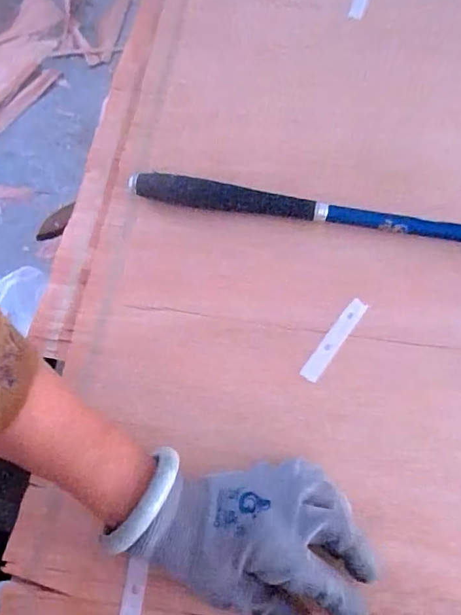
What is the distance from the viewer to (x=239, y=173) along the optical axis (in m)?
0.466

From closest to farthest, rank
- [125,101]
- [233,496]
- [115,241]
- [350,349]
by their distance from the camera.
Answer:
1. [233,496]
2. [350,349]
3. [115,241]
4. [125,101]

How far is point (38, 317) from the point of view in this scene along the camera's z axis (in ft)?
1.336

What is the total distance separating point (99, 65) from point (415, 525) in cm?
166.1

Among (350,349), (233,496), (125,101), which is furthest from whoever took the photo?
(125,101)

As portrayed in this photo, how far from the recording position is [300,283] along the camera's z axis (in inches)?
16.46

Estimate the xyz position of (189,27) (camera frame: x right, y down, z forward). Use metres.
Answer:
(-0.042, -0.268, 0.538)

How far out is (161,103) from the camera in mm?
495

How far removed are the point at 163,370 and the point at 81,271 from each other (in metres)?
0.114

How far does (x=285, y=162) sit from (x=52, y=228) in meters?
0.239

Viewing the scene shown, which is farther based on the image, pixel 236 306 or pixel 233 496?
pixel 236 306

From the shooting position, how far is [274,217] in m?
0.441

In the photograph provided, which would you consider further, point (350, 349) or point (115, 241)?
point (115, 241)

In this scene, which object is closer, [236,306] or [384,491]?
[384,491]

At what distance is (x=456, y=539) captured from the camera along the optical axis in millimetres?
338

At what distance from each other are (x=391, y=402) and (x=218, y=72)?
13.54 inches

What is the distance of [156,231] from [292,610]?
0.303m

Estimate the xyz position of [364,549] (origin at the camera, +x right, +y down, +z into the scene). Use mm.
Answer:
(79, 145, 293)

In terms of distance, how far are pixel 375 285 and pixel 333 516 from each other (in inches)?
7.50

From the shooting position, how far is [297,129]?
486 millimetres

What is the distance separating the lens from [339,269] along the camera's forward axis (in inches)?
16.59

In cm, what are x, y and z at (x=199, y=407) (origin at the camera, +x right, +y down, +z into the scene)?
(-2.3, 7.7, 37.3)

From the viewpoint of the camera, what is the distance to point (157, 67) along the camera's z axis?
1.693 feet
